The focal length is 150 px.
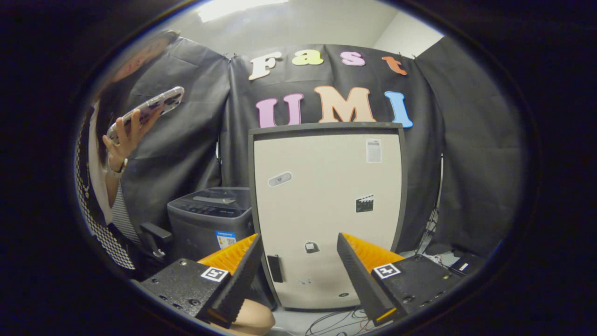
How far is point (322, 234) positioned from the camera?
0.311m

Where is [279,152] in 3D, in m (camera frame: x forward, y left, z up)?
(0.312, 0.047, 0.051)

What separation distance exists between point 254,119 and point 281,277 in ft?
3.025

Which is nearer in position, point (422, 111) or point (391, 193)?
point (391, 193)

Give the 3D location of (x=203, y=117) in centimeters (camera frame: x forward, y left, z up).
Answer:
(70.3, 57.8, 37.9)

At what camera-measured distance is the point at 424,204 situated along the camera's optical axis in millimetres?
748

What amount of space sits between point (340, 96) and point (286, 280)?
3.183 feet

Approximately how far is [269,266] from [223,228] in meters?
0.164

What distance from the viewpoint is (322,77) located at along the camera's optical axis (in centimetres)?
76.1

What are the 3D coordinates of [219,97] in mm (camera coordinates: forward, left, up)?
(774, 541, 573)

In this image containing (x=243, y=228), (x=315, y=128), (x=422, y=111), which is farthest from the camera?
(x=422, y=111)

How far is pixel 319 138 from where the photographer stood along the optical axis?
30.3 centimetres

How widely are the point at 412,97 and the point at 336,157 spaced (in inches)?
37.63

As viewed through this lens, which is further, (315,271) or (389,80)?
(389,80)

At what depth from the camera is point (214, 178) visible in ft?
2.695

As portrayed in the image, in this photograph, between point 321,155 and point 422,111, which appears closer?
point 321,155

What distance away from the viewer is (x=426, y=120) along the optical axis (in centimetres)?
69.0

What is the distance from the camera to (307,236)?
0.314m

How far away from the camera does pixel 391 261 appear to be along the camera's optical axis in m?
0.079

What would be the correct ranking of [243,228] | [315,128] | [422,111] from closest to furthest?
[315,128] → [243,228] → [422,111]

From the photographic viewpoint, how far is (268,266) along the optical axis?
332 millimetres

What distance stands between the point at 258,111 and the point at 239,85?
0.303 m

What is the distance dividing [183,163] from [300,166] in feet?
2.368
